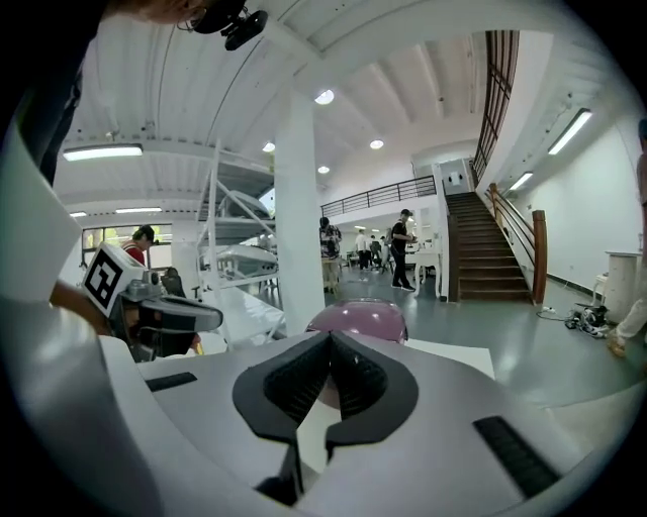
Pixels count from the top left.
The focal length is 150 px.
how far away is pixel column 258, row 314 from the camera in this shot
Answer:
4.4 feet
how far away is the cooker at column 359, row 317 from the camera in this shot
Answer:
1.3 feet
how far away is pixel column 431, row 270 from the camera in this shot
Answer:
11.2 feet
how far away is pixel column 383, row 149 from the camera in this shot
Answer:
20.3 feet
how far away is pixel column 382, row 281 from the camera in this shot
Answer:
12.7 feet
